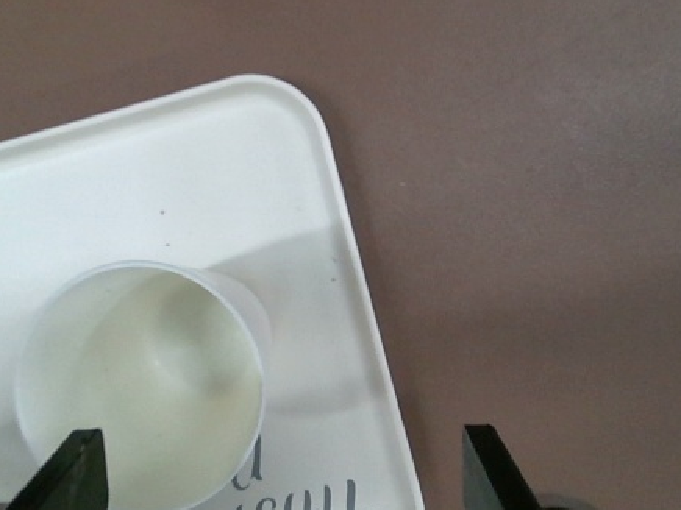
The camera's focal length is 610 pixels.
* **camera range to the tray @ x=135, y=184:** 26.0 centimetres
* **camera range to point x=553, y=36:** 25.3 centimetres
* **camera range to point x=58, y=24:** 26.0 centimetres
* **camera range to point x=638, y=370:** 25.9 centimetres
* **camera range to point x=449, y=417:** 26.3 centimetres
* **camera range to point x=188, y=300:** 26.1 centimetres
